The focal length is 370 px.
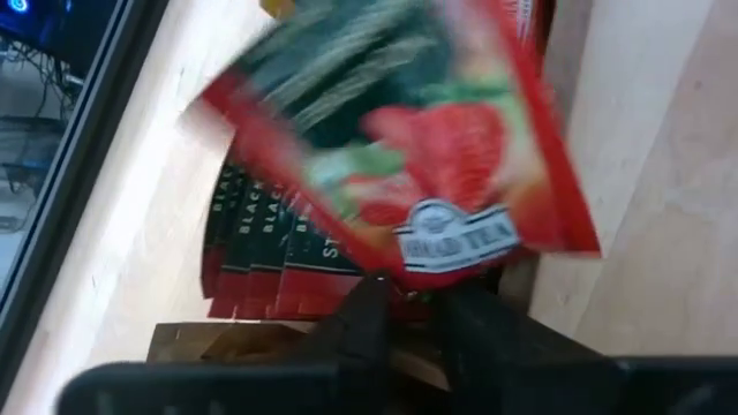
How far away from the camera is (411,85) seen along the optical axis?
79mm

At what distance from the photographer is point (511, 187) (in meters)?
0.08

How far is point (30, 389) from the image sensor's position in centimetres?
25.2

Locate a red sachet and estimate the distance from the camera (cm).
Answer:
[416, 137], 8.2 cm

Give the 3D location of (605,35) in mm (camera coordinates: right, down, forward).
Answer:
(86, -64, 135)

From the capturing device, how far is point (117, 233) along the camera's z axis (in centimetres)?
24.1

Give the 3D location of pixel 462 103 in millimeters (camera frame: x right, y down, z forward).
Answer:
(19, -22, 77)

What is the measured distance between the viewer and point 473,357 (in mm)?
72

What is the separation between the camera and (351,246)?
9.4cm

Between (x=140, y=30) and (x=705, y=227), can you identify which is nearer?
(x=705, y=227)

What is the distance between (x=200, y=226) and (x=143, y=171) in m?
0.07

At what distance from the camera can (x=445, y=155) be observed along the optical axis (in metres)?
0.08

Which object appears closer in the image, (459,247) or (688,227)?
(459,247)

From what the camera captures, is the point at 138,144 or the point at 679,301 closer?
the point at 679,301

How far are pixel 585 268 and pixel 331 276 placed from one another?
0.09 metres

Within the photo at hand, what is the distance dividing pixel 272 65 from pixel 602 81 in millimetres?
117

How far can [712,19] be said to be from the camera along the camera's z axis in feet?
0.40

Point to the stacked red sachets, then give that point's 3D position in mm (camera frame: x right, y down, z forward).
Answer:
(249, 249), at (-36, 11, 109)
